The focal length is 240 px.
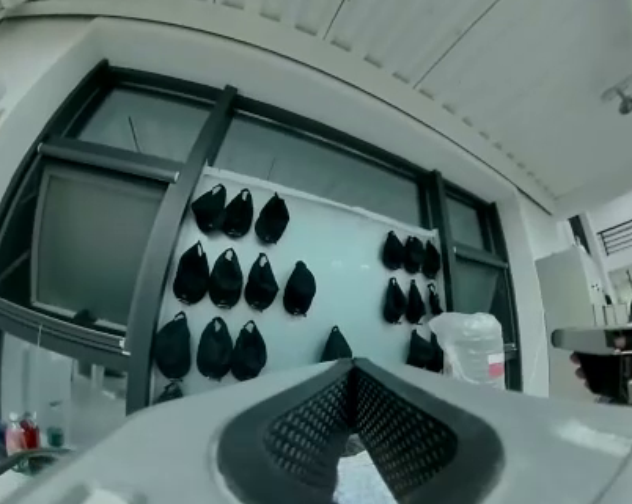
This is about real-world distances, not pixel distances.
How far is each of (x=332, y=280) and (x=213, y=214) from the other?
689 millimetres

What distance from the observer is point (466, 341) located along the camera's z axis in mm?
810

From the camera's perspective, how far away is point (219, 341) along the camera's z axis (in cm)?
95.2

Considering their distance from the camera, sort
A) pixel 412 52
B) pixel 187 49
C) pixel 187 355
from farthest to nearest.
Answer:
pixel 412 52 > pixel 187 49 > pixel 187 355

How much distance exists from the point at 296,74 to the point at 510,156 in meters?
2.140

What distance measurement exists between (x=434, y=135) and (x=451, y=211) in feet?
2.649

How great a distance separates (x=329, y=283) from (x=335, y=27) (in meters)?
1.546

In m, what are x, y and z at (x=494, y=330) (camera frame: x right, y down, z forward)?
(0.734, 0.342, 0.802)

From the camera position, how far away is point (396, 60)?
1244 mm

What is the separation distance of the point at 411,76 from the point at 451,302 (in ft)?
5.294

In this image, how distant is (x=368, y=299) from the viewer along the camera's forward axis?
132.5 centimetres

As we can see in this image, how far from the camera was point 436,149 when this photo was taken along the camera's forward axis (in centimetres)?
158.7

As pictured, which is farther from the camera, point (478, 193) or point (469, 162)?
point (478, 193)

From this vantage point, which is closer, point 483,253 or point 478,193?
point 483,253

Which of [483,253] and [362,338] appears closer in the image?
[362,338]

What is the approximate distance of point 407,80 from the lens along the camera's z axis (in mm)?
1366

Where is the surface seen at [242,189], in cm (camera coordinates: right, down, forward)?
(-39.6, -33.3, 124.6)

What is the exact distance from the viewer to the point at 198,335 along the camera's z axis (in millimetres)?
987

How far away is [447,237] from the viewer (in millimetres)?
1578

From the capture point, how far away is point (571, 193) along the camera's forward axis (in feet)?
6.606

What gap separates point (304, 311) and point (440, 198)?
4.566 ft

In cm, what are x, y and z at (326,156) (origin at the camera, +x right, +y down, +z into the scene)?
(6.2, -69.0, 163.2)

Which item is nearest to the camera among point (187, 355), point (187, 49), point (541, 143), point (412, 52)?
point (187, 355)
